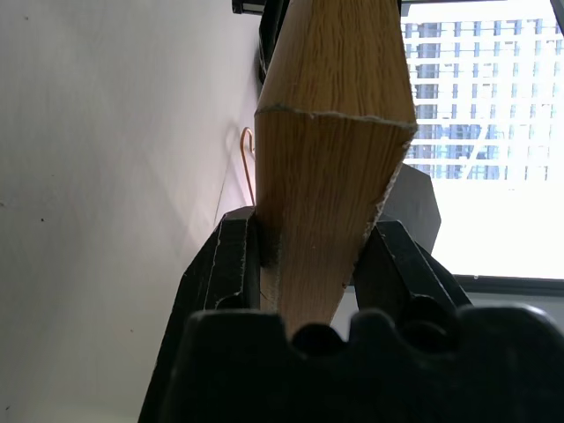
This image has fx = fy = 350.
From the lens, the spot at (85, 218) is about 15cm away.
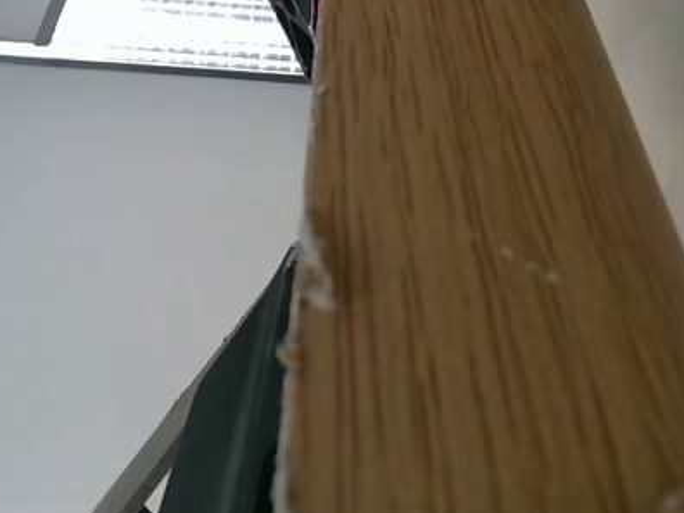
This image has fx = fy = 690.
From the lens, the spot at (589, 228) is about 6cm away.
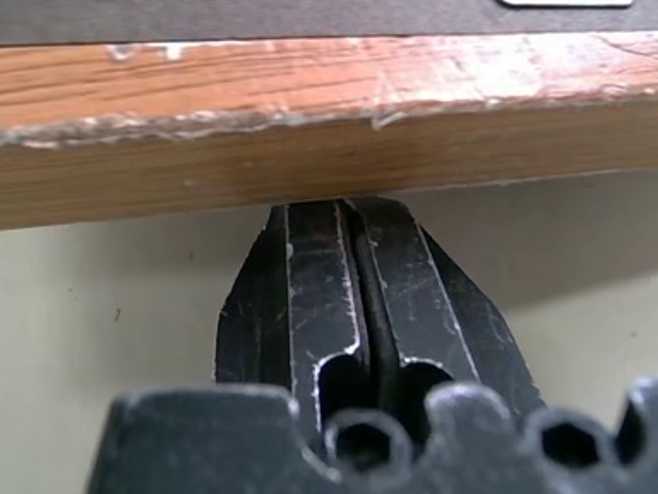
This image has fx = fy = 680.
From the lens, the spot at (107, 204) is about 8cm away.
